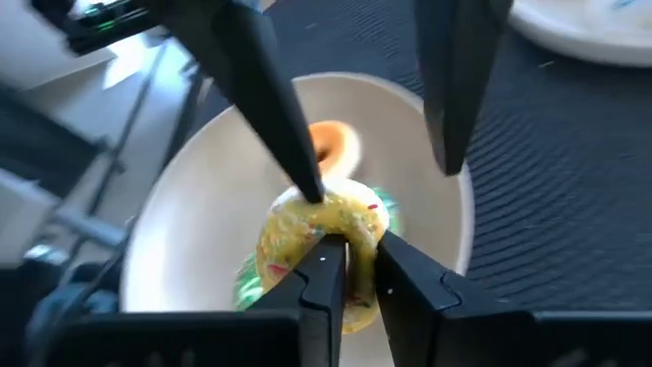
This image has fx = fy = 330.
### What's the tool-frame vertical offset between the gripper's line and the yellow sprinkled donut seen at (351, 214)? Report lengths in mm.
up by 14 mm

### Project the fingertip-to-light brown plate seen at (220, 184) vector onto the approach axis: how long is it? Report lengths in mm.
about 110 mm

### State the lateral offset of the yellow sprinkled donut seen at (351, 214) with respect to the gripper tips. Report lengths in mm.
left by 4 mm

